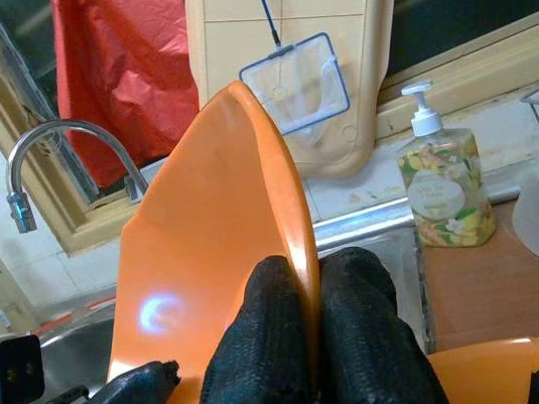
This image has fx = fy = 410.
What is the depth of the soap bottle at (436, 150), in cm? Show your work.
Physical size ≈ 18.1 cm
Edges: (420, 81), (459, 246)
Size in pixels = √((459 − 420)² + (246 − 81)²) = 170 px
Depth = focal length × physical size / size in pixels = 410 × 18.1 / 170 = 43.7 cm
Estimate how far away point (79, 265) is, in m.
0.844
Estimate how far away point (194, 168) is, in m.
0.198
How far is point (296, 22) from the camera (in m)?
0.537
